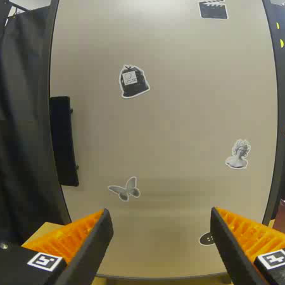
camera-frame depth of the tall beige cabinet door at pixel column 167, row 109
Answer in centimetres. 28.2 cm
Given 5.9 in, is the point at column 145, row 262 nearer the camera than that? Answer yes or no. no
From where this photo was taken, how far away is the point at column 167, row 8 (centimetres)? 24.5 cm
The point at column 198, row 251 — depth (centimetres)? 33.2 cm
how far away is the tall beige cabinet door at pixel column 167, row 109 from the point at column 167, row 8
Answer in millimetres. 177 mm
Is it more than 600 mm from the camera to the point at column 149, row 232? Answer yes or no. no
